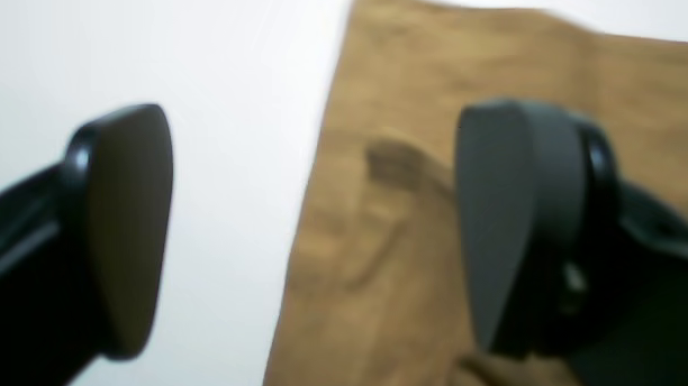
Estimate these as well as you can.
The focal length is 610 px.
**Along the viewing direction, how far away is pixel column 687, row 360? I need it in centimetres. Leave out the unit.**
6.9

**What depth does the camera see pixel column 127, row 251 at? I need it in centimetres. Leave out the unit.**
8.9

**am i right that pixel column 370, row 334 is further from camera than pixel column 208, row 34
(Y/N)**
N

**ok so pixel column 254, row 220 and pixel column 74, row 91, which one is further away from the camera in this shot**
pixel column 74, row 91

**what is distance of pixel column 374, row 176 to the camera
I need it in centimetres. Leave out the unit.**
22.1

